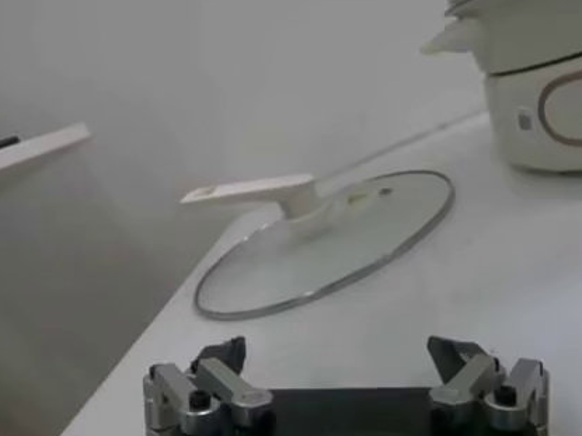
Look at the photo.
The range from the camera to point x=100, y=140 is 83 centimeters.
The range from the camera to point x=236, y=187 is 50 centimeters.
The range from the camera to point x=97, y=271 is 92 centimeters.
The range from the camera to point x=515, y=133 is 36 centimeters.
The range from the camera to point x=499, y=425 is 14 centimeters.
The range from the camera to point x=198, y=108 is 78 centimeters.
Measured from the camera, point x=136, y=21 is 75 centimeters away.
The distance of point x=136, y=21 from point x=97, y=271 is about 47 centimeters.
